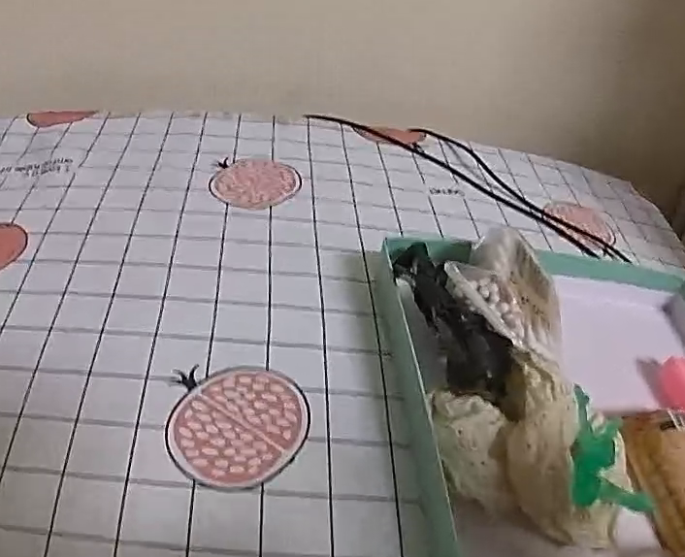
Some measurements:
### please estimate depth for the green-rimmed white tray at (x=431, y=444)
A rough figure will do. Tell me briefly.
Depth: 9 inches.

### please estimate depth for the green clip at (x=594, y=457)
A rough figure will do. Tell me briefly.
Depth: 10 inches.

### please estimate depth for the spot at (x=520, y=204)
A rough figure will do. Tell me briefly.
Depth: 19 inches.

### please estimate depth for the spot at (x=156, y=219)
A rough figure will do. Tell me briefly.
Depth: 15 inches.

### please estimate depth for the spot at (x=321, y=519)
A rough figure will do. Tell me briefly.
Depth: 9 inches.

